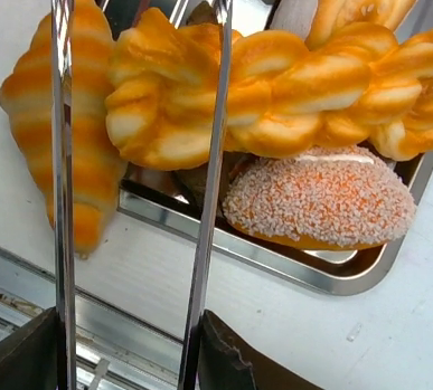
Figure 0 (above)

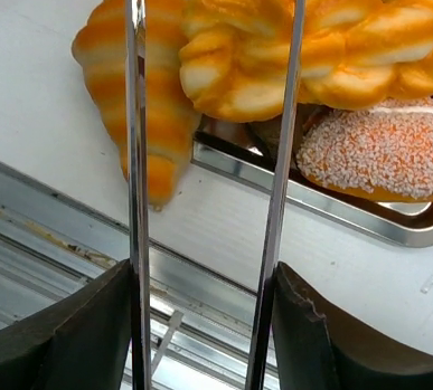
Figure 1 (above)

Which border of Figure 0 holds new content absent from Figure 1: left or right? Right
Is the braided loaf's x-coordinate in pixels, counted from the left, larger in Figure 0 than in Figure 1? No
